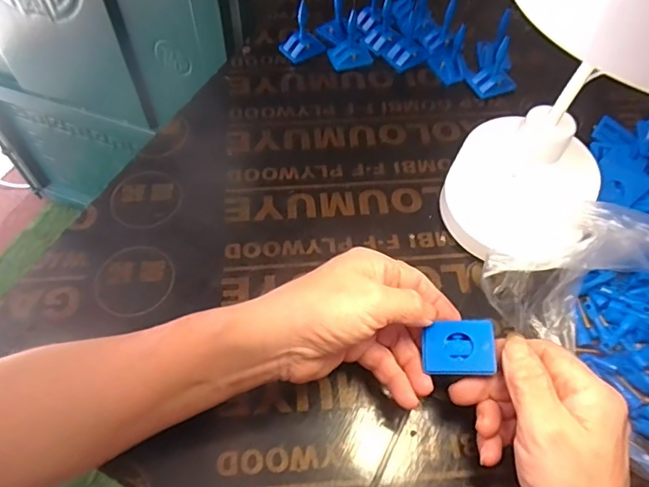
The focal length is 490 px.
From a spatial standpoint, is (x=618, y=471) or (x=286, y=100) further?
(x=286, y=100)

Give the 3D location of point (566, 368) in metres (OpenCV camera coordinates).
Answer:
(0.138, 0.071, 0.288)

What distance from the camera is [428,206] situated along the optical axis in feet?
1.461

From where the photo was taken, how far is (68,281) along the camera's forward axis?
39.6 cm

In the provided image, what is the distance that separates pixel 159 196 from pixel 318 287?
22.6 centimetres

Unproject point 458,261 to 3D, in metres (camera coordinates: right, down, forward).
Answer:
(0.111, 0.015, 0.414)

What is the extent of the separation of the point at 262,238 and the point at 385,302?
0.168 meters

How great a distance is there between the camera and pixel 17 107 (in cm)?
115.9

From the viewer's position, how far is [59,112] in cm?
110.5

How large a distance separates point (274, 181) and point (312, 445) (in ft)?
0.761

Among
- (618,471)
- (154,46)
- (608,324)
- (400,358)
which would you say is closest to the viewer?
(618,471)

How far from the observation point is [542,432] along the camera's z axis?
0.259 m

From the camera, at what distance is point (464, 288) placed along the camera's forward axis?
15.81 inches

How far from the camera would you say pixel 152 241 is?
41.8cm

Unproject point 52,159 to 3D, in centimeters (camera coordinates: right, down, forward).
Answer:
(-71.9, -22.1, 128.4)

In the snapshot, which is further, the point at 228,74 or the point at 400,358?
the point at 228,74

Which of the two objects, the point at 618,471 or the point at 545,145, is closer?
the point at 618,471

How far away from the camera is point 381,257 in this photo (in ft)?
1.032

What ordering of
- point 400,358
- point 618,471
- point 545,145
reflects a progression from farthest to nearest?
1. point 545,145
2. point 400,358
3. point 618,471

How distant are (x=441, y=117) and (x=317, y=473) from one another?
0.354m

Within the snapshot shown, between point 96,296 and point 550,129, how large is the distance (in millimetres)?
402

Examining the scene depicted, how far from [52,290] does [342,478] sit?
26.3 cm

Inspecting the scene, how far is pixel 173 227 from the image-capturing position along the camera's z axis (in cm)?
42.6
